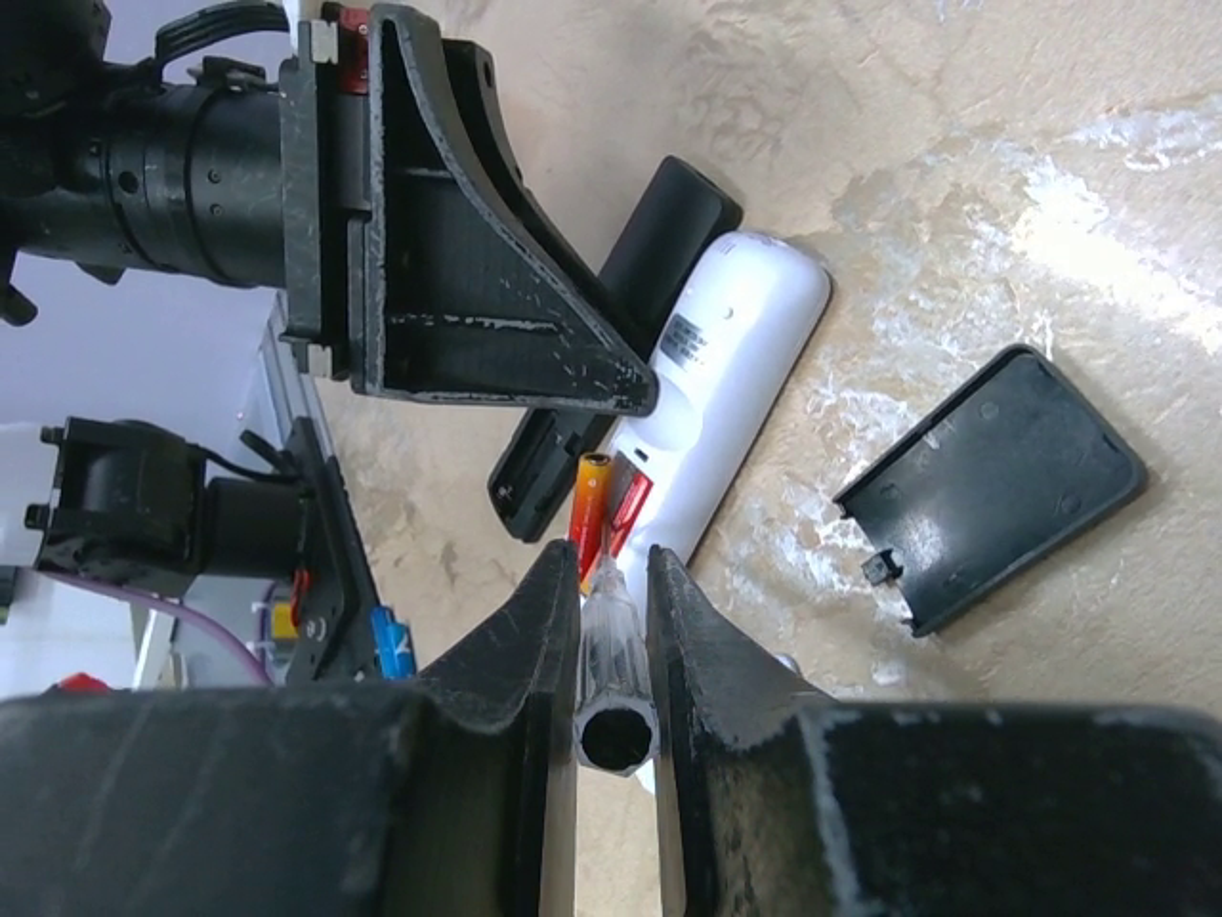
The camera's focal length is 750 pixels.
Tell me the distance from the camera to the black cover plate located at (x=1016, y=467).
15.3 centimetres

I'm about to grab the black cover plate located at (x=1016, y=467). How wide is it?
5.4 centimetres

